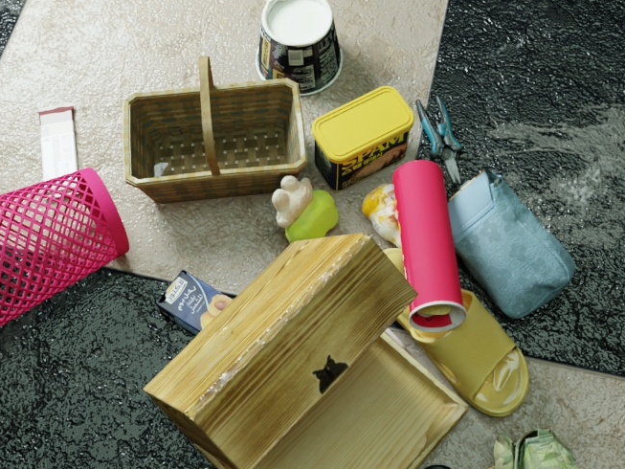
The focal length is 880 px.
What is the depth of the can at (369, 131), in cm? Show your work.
Edges: (314, 161), (413, 109)
True size across the line of sight ≈ 15.7 cm
Size in pixels = √((413 − 314)² + (161 − 109)²) = 112 px
Depth = focal length × true size ÷ size in pixels = 880 × 15.7 ÷ 112 = 123.4 cm
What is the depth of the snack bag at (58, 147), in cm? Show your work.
Edges: (55, 108), (60, 176)
True size across the line of sight ≈ 10.1 cm
Size in pixels = √((60 − 55)² + (176 − 108)²) = 68 px
Depth = focal length × true size ÷ size in pixels = 880 × 10.1 ÷ 68 = 130.7 cm
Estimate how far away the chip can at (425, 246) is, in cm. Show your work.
Edges: (418, 159), (439, 331)
True size across the line of sight ≈ 22.1 cm
Size in pixels = √((439 − 418)² + (331 − 159)²) = 173 px
Depth = focal length × true size ÷ size in pixels = 880 × 22.1 ÷ 173 = 112.4 cm
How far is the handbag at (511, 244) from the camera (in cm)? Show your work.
Edges: (458, 189), (550, 300)
True size across the line of sight ≈ 19.3 cm
Size in pixels = √((550 − 458)² + (300 − 189)²) = 144 px
Depth = focal length × true size ÷ size in pixels = 880 × 19.3 ÷ 144 = 117.9 cm
